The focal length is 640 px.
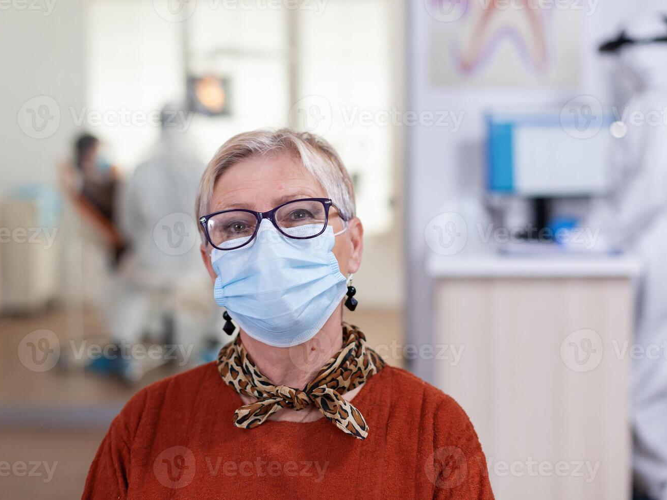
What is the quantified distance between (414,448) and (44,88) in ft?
8.65

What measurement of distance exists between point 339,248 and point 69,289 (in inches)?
90.8

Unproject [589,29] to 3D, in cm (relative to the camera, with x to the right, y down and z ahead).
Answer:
(105, -90, 261)

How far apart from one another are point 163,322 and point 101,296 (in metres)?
0.31

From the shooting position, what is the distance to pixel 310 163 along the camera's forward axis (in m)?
1.01

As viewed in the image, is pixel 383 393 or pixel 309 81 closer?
pixel 383 393

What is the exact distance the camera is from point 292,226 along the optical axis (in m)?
1.01

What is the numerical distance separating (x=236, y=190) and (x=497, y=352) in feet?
4.50

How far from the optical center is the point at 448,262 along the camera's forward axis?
7.21 feet

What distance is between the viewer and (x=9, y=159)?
9.81 feet

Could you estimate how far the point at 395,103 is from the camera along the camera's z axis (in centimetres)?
287

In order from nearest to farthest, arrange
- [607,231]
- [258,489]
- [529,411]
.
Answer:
[258,489] → [529,411] → [607,231]

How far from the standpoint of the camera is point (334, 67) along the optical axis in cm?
290

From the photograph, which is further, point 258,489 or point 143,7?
point 143,7

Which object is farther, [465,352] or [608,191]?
[608,191]

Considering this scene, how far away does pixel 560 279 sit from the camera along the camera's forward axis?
6.83 feet

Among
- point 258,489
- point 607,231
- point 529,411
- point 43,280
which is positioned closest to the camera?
point 258,489

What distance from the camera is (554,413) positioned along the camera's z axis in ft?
6.79

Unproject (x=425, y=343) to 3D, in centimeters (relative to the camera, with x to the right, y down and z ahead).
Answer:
(41, 41, 285)

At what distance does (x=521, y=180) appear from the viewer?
7.91ft

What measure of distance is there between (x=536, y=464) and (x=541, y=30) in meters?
1.69

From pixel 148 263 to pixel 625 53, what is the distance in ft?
7.24

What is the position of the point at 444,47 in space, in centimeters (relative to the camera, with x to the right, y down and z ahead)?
(46, -84, 265)
